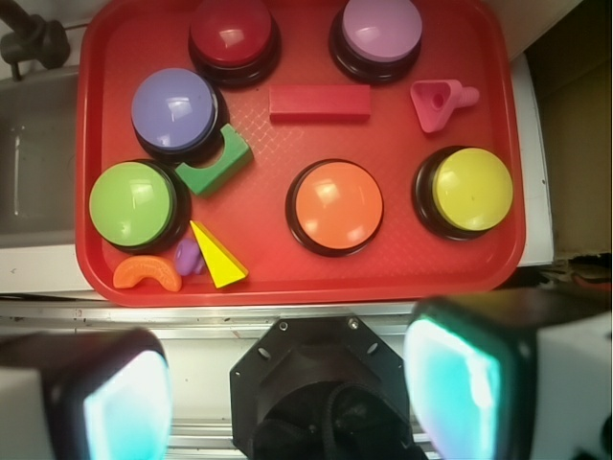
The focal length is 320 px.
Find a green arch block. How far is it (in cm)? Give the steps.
Position in the image: (216, 167)
Endpoints: (187, 187), (242, 139)
Size in the image = √((242 − 187)² + (187 − 139)²) = 73 px
True size ≈ 6.2 cm
Distance = focal length × true size ÷ size in the image = 320 × 6.2 ÷ 73 = 27.2 cm
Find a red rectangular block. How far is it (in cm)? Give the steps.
Position in the image: (319, 103)
Endpoints: (269, 104), (370, 103)
Size in the image = √((370 − 269)² + (104 − 103)²) = 101 px
True size ≈ 9.1 cm
Distance = focal length × true size ÷ size in the image = 320 × 9.1 ÷ 101 = 28.8 cm
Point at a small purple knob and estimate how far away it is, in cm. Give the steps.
Position in the image: (189, 257)
Endpoints: (184, 238), (192, 274)
Size in the image = √((192 − 184)² + (274 − 238)²) = 37 px
True size ≈ 3.1 cm
Distance = focal length × true size ÷ size in the image = 320 × 3.1 ÷ 37 = 26.8 cm
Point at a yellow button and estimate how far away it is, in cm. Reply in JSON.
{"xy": [470, 191], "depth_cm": 25.5}
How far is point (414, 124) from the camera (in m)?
0.293
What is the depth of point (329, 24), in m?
0.298
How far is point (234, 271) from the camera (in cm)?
26.2
